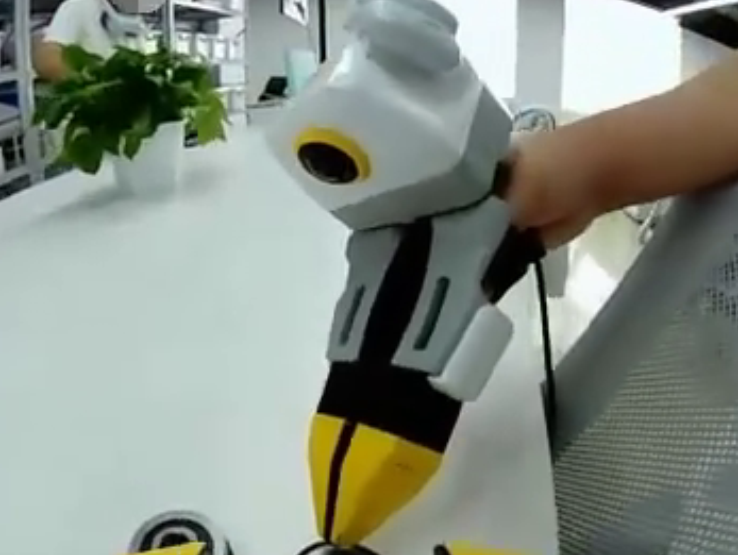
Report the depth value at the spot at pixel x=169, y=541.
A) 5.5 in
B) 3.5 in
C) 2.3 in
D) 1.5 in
A) 5.5 in
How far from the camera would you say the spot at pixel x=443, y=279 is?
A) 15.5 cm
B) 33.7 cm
A) 15.5 cm
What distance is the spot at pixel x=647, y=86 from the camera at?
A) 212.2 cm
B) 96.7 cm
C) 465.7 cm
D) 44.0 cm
C) 465.7 cm
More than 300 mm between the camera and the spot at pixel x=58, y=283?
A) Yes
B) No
A) Yes
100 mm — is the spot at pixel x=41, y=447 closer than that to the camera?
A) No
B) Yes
A) No
